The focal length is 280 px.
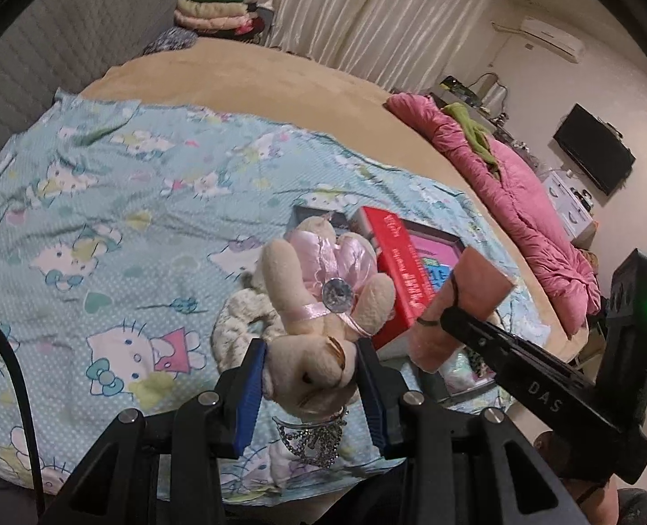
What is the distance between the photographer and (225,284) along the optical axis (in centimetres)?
29.4

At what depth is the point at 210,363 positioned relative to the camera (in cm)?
23.3

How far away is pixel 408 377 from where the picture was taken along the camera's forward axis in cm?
31.7

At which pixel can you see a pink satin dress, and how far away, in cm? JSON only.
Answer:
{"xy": [310, 255], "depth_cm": 12.7}

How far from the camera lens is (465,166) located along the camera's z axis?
967 mm

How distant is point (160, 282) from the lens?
25.7 cm

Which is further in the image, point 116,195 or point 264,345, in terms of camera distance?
point 116,195

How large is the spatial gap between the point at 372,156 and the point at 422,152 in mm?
375

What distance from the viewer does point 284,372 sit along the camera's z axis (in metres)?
0.101

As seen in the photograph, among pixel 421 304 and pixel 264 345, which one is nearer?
pixel 264 345

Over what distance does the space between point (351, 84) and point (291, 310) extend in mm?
1578

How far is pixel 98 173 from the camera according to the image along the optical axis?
30.1 cm

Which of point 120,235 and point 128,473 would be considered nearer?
point 128,473

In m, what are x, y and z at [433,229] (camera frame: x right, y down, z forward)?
(0.218, -0.067, 0.515)

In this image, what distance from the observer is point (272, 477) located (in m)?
0.196

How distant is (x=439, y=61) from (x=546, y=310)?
314.7 cm

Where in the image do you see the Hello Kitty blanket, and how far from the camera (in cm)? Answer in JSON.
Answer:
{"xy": [113, 230], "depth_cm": 26.7}

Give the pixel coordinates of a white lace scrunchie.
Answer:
(243, 320)

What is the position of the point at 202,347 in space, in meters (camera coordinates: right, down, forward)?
(-0.117, 0.081, 0.239)

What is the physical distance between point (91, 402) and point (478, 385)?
1.520 ft
